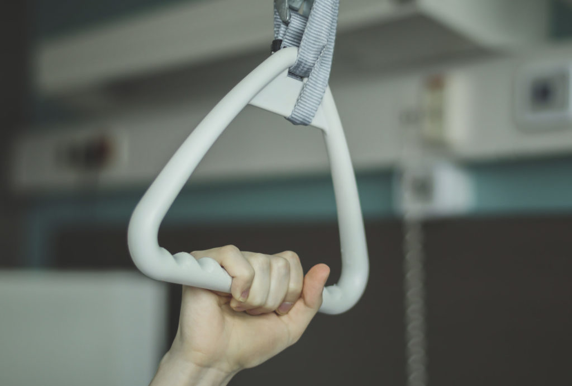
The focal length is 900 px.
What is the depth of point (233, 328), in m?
0.857
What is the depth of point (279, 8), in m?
0.763
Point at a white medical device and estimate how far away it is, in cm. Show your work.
Position in the image: (194, 150)
Edges: (132, 258), (342, 136)
Span in pixels = √((342 − 132)² + (258 − 136)²) = 243 px
Physical span ≈ 19.0 cm
Depth = focal length × physical span ÷ span in pixels = 900 × 19.0 ÷ 243 = 70.4 cm
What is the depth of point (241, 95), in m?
0.697
